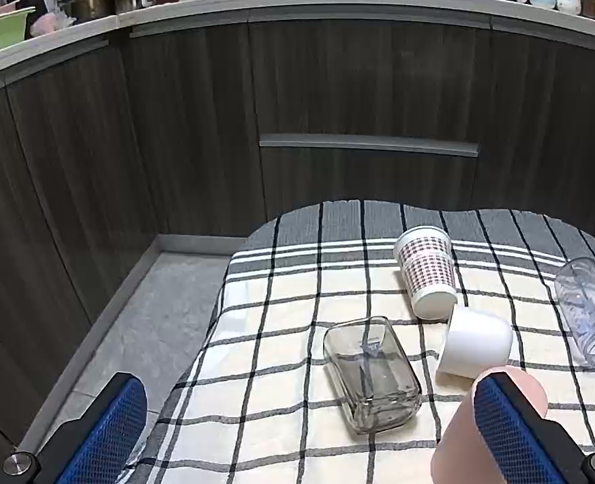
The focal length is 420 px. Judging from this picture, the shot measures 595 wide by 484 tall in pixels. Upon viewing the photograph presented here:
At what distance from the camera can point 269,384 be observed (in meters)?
0.39

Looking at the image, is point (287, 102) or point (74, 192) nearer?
point (74, 192)

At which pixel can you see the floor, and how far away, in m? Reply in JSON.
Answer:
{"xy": [151, 316], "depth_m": 1.178}

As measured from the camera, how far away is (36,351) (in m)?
0.79

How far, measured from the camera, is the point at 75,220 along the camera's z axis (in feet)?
3.07

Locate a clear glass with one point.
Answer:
(590, 311)

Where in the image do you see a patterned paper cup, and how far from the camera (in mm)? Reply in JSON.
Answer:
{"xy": [426, 272], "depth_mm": 441}

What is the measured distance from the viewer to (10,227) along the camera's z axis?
71.3 centimetres

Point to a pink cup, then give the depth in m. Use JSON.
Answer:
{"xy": [465, 459], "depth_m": 0.250}

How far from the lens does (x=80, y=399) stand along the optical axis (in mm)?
921

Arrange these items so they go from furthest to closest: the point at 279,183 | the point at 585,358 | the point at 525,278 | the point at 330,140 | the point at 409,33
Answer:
the point at 279,183
the point at 330,140
the point at 409,33
the point at 525,278
the point at 585,358

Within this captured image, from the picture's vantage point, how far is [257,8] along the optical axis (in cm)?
91.5

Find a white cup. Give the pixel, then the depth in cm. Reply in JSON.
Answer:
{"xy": [476, 343], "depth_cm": 34.7}

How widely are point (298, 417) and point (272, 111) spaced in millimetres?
879

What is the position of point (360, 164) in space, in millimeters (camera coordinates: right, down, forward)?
(169, -209, 1109)

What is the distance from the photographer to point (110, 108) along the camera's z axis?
1026 mm

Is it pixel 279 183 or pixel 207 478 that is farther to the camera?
pixel 279 183

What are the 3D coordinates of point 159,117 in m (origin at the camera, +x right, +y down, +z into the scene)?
(-0.403, -0.363, 1.135)

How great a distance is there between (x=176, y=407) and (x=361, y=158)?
2.883 ft

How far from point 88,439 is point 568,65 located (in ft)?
3.78

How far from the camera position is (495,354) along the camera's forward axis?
34.3cm

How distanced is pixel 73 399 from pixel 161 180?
0.70 metres

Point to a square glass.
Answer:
(371,374)
